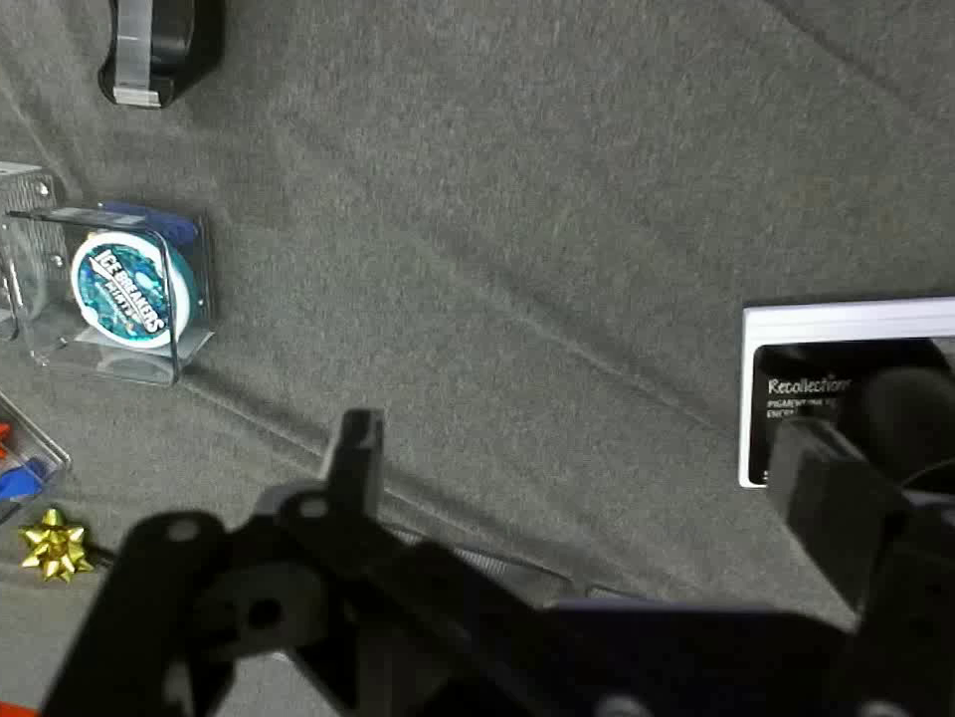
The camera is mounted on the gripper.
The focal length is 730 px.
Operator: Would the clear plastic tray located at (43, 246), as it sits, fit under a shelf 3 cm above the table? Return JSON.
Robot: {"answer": false}
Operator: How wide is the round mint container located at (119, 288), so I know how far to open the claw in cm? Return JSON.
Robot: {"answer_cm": 7.8}
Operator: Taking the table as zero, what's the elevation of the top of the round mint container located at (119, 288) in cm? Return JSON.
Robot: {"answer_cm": 5.1}
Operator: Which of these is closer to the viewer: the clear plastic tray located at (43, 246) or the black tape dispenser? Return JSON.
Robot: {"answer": "black tape dispenser"}
